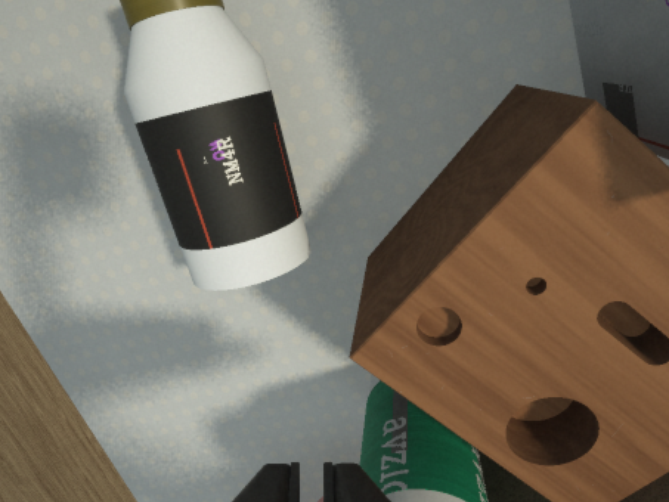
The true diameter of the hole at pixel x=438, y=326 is 0.01 m.
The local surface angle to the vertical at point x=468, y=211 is 0°.
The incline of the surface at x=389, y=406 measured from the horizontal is 90°.
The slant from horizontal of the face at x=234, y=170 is 29°.
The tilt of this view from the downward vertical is 22°.
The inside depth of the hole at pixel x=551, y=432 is 0.02 m.
